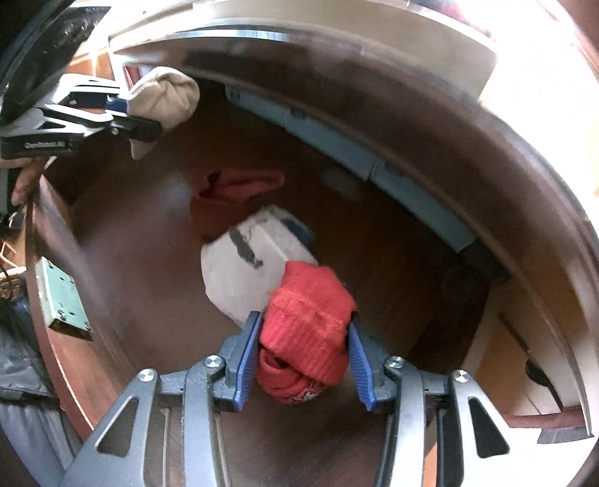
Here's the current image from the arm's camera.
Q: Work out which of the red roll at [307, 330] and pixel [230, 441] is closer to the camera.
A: the red roll at [307, 330]
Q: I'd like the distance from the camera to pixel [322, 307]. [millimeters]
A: approximately 94 millimeters
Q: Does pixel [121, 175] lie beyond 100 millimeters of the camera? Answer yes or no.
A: yes
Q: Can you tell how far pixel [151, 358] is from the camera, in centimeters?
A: approximately 13.0 centimeters
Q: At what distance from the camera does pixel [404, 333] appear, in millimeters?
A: approximately 143 millimeters
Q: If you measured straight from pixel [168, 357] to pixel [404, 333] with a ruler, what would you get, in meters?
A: approximately 0.168 meters
